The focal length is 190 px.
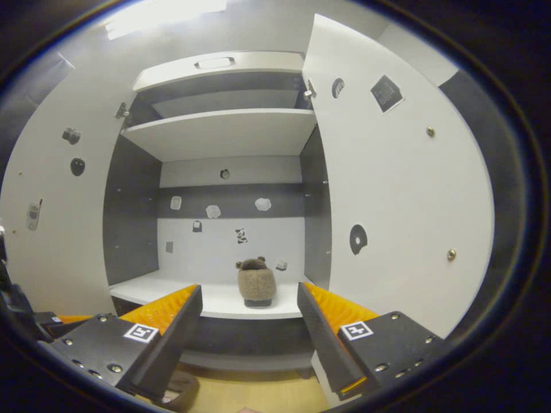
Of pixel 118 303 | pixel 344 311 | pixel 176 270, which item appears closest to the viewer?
pixel 344 311

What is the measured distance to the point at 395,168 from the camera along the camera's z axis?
0.146 m

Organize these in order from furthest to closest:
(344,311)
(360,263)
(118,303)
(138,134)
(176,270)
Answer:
(176,270) → (138,134) → (118,303) → (360,263) → (344,311)

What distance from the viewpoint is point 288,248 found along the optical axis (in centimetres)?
56.3

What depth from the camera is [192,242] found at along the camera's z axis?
0.541 meters

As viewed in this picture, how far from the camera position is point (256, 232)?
0.565 meters

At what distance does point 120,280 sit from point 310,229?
54.6 cm

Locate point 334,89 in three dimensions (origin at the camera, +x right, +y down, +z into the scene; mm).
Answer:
(106, -216, 235)

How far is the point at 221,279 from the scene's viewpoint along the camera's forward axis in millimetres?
513

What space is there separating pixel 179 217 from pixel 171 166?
21.7cm

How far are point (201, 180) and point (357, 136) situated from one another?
51.0 centimetres

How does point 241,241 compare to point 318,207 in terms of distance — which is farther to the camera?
point 241,241

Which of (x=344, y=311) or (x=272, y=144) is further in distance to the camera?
(x=272, y=144)

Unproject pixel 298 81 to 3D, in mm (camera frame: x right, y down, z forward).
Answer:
(85, -413, 418)

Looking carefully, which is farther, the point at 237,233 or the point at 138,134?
the point at 237,233

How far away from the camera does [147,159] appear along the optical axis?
1.535ft

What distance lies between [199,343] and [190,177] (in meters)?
0.596

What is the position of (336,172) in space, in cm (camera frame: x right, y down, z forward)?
(10.0, -6.3, 28.6)

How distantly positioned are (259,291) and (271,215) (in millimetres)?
313

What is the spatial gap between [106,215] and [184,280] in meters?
0.312

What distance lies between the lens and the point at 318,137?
1.332 ft

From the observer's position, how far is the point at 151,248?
48.7 centimetres

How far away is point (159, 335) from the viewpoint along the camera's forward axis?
0.054m
